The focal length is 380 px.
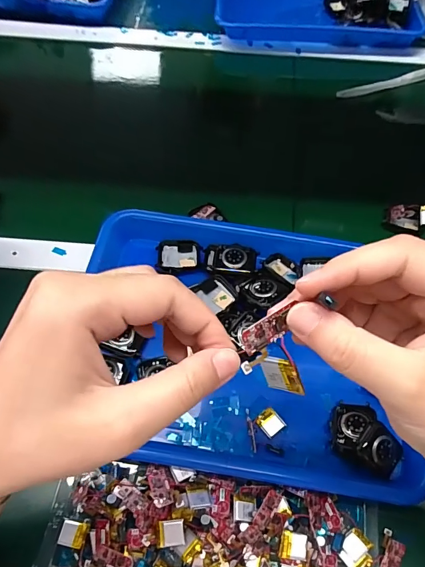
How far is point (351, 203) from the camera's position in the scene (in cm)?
104.4

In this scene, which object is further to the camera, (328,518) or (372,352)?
(328,518)

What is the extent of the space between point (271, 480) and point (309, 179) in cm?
90.2

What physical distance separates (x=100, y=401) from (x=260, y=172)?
1011 millimetres

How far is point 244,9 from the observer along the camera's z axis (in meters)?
0.74

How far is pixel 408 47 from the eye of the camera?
2.205 ft

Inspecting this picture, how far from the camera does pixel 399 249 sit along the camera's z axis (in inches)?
5.81

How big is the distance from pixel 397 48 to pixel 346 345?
2.270 feet

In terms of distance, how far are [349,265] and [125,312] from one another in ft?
0.28

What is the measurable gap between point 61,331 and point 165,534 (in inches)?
8.65

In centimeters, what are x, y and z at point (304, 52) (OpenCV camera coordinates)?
(14.9, -34.6, 68.1)

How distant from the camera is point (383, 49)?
2.224 ft

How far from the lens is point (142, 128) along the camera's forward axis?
3.174 feet

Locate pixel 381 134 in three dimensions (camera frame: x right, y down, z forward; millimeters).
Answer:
(410, -336, 988)

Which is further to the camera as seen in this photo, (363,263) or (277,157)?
(277,157)

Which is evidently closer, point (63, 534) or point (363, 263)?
point (363, 263)

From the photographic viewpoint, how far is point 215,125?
103.8cm

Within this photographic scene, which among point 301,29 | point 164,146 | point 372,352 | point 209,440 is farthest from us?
point 164,146

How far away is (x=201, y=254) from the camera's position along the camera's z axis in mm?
412

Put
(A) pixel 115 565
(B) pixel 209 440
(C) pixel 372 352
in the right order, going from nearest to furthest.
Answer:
(C) pixel 372 352 < (A) pixel 115 565 < (B) pixel 209 440

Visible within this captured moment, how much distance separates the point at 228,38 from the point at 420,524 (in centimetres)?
72.2

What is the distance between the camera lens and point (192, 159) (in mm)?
1045

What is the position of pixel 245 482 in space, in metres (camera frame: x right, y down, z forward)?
(0.027, 0.166, 0.287)
